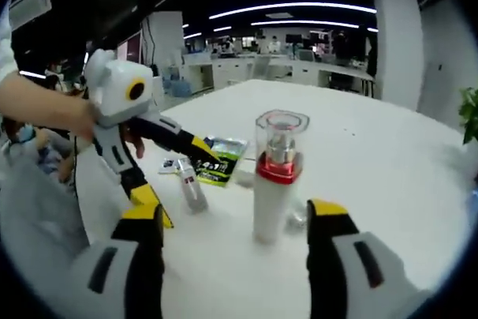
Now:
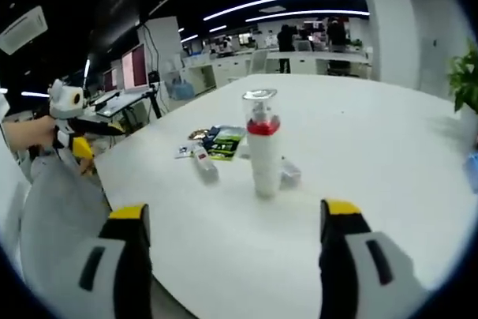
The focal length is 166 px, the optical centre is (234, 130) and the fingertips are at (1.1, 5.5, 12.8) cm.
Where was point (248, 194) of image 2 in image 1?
[243, 235]
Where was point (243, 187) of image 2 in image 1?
[237, 224]
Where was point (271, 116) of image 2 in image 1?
[293, 155]
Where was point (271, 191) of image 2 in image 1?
[273, 237]
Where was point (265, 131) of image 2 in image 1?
[283, 175]
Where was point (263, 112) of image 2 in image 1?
[284, 149]
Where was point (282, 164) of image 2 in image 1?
[293, 206]
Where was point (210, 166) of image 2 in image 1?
[198, 194]
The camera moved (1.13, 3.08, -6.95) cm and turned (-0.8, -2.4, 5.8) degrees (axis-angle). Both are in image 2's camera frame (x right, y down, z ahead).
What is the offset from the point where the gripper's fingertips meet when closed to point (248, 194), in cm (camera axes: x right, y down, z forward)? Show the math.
In image 1: (243, 235)
Lens distortion: too large to triangulate
Depth by eye ≈ 26.4 cm
Right of the camera ≈ 2.3 cm
Down from the camera ≈ 10.9 cm
Offset = (right, down, depth) - fingertips = (2.3, 10.9, 26.4) - (1.1, 5.5, 12.8) = (1.2, 5.4, 13.6) cm
Is that point where the fingertips would close? no
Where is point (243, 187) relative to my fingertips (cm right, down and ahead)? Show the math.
In image 1: (237, 224)
Lens distortion: too large to triangulate
Depth by eye ≈ 28.1 cm
Right of the camera ≈ 1.6 cm
Down from the camera ≈ 10.1 cm
Offset = (right, down, depth) - fingertips = (1.6, 10.1, 28.1) - (1.1, 5.5, 12.8) = (0.5, 4.6, 15.3) cm
Is that point where the fingertips would close? no
